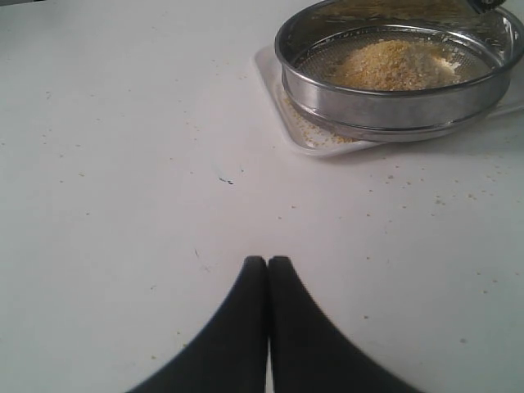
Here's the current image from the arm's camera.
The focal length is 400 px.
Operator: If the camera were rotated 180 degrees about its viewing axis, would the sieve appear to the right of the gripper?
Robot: No.
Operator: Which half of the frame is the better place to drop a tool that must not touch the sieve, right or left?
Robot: Left.
